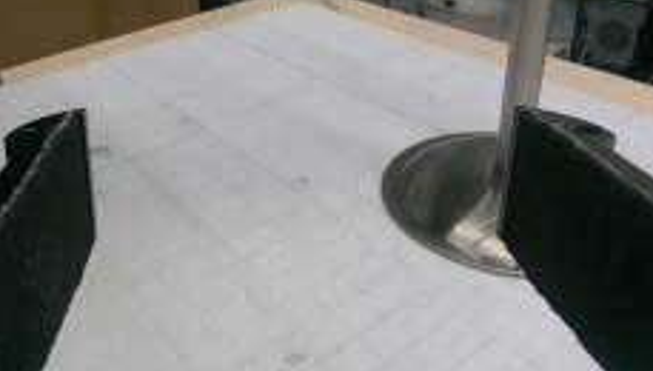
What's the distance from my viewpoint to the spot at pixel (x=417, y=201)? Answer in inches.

15.2 inches

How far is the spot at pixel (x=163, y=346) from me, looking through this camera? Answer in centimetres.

29.3 centimetres

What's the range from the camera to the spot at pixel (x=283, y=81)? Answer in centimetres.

54.1 centimetres

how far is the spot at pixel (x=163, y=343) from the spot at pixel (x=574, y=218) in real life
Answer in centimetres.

24.1 centimetres

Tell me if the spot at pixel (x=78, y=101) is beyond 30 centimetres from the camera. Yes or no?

yes

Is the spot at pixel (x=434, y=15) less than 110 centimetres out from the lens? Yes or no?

no

